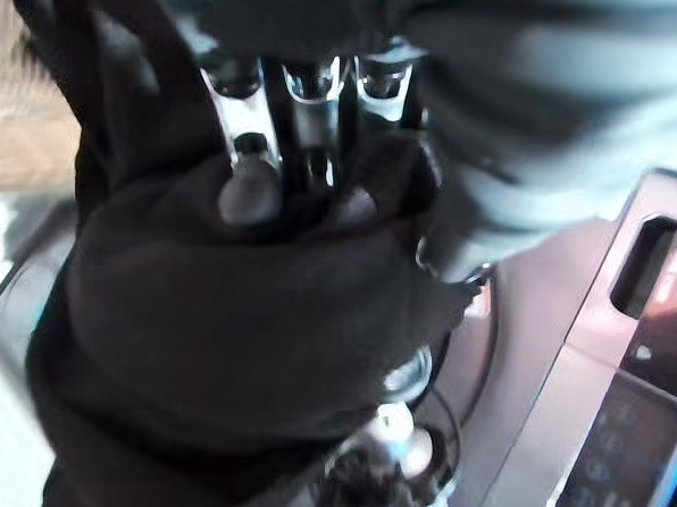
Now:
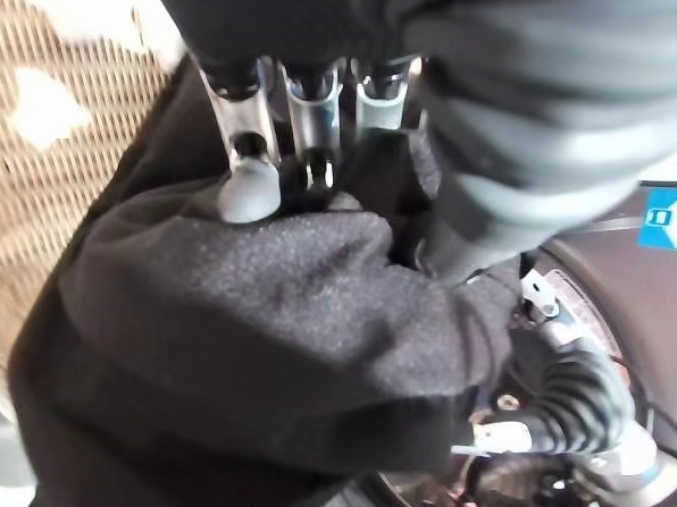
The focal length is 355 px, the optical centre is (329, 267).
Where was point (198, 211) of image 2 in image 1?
on the gripper
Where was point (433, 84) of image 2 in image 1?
on the gripper
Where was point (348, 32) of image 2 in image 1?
on the gripper
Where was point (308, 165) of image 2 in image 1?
moved
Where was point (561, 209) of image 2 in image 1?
on the gripper
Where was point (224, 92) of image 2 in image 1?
on the gripper
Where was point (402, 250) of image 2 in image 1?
moved
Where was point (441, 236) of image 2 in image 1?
on the gripper
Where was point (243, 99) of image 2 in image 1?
on the gripper
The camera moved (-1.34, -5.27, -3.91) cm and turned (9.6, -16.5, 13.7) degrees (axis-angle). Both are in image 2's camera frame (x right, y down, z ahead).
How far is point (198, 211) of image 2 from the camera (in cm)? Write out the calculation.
Match in image 1: it moves with the camera, so can't triangulate
Estimated depth ≈ 10.4 cm
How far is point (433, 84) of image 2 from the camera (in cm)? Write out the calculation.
Match in image 1: it moves with the camera, so can't triangulate
Estimated depth ≈ 5.6 cm
